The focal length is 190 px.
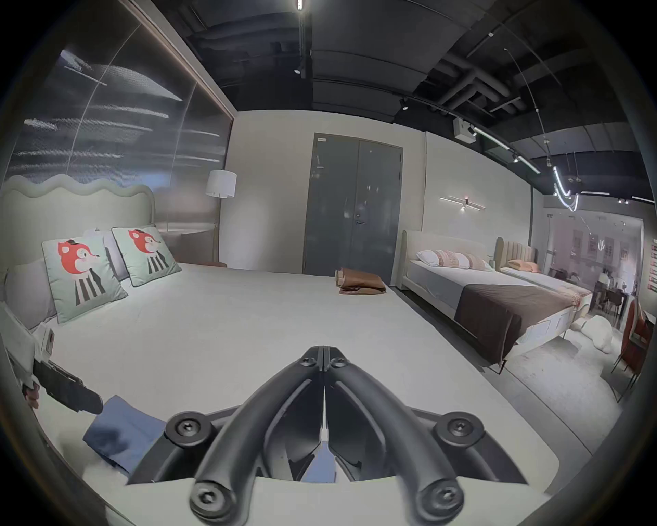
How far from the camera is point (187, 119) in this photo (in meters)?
1.385

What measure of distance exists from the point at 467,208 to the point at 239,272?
12.452 ft

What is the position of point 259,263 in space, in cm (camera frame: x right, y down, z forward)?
(-107.7, -1.4, 290.3)

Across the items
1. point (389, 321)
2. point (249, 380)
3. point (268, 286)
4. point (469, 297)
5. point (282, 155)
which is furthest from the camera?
point (282, 155)

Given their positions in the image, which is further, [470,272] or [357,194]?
[357,194]

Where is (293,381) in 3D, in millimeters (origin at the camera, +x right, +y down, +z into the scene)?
(-16, 52, 75)

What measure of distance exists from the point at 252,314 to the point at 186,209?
77.91 inches

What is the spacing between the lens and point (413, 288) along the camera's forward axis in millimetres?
2533

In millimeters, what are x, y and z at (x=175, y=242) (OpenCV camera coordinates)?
(-1687, -237, 1714)

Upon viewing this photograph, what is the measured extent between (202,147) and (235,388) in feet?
9.066

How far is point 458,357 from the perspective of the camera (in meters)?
0.497

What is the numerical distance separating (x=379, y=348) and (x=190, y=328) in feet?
2.032

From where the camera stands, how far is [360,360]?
500 mm

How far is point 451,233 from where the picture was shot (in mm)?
3037

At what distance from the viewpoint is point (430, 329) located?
689 mm

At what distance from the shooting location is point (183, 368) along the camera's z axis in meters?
0.342

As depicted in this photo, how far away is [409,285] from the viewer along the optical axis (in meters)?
2.688

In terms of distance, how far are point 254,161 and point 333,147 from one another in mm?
1243

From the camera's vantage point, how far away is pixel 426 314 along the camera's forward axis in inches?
80.56

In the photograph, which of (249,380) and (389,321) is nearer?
(249,380)

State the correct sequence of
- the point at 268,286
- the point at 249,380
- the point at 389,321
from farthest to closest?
the point at 268,286 → the point at 389,321 → the point at 249,380

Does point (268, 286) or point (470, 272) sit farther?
point (470, 272)

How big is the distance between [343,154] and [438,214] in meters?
1.887
